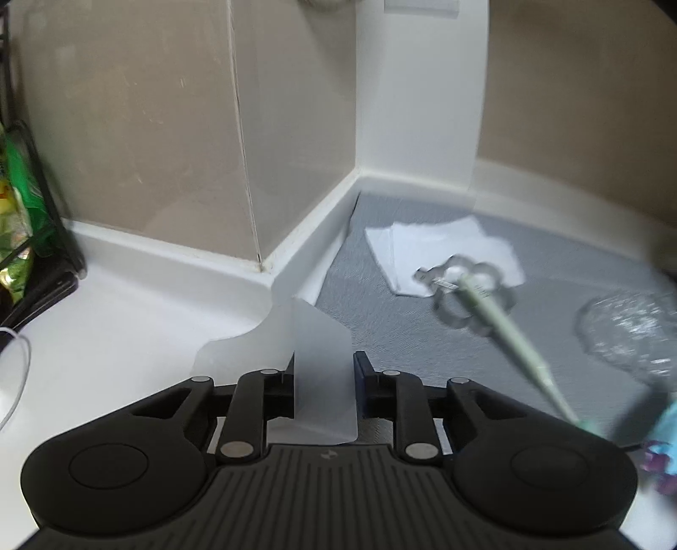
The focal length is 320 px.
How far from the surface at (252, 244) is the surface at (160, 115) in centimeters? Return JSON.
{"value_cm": 11.6}

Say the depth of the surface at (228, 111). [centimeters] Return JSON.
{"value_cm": 15.6}

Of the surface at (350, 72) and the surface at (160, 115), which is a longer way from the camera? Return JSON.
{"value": "surface at (350, 72)"}

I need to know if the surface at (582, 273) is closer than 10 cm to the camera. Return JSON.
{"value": false}

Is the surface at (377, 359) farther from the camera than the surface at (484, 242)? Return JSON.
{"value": false}

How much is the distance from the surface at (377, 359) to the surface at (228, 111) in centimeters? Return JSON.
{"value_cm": 18.7}

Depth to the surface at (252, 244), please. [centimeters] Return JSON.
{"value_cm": 21.5}

